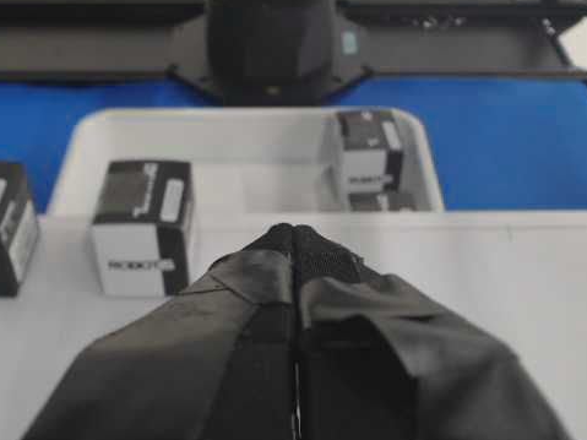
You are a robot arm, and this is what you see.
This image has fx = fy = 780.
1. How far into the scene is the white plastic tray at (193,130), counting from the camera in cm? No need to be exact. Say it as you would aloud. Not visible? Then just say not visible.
Seventy centimetres.
